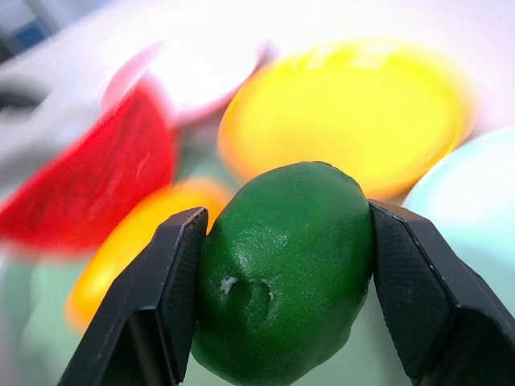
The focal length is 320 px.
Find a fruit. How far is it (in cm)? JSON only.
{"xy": [285, 269], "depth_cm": 7.4}
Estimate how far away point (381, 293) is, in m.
0.086
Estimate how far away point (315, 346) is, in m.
0.076
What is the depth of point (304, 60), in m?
0.319
